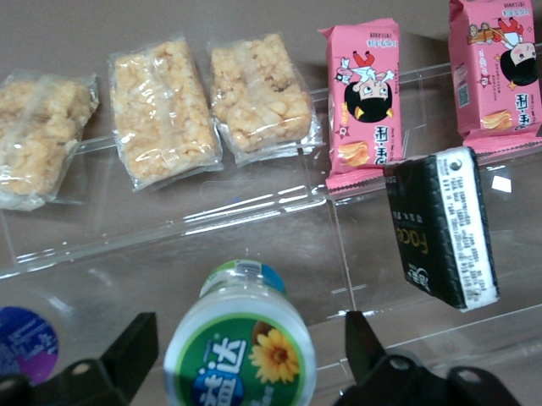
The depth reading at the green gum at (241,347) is 11 centimeters.
